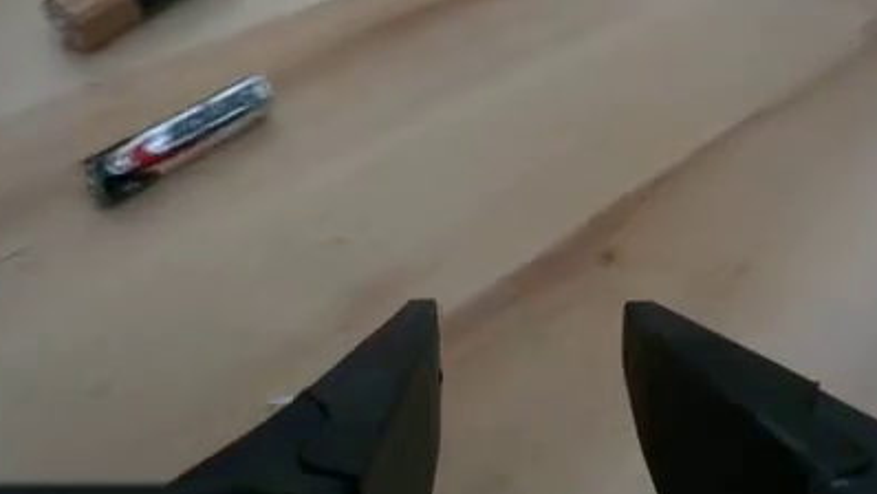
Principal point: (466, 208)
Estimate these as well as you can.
Relative to the camera, where is the black-and-copper battery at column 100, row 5? Axes are x right, y down, z forward; units are centimeters.
-8.6, -4.8, 16.8

